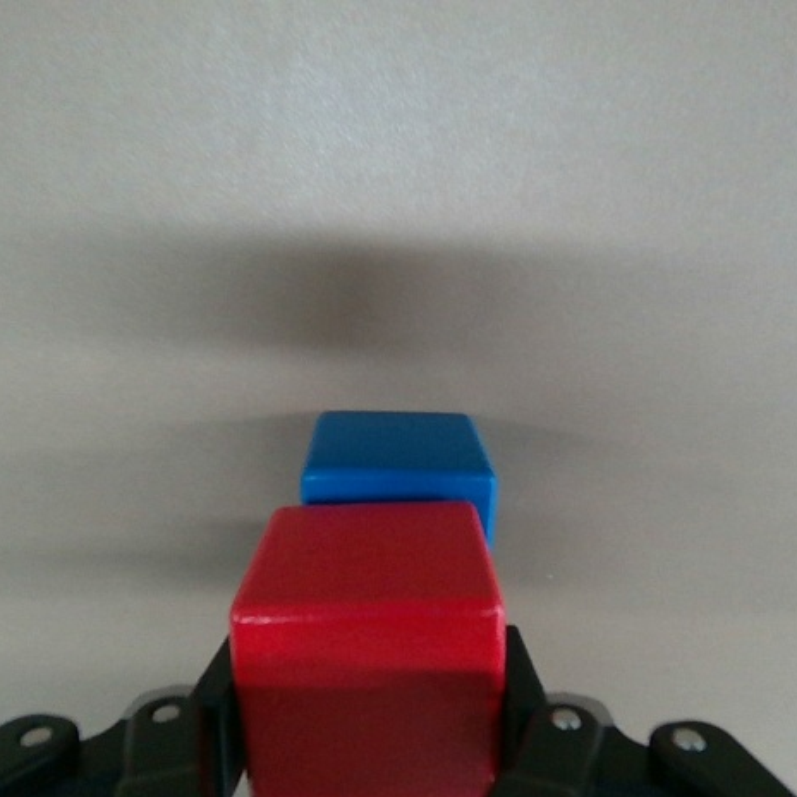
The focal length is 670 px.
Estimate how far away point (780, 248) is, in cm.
20.1
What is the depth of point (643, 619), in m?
0.24
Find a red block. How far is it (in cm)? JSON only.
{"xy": [371, 622], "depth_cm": 11.9}
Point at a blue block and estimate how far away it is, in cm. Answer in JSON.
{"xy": [366, 456], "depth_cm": 17.6}
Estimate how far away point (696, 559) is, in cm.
23.3
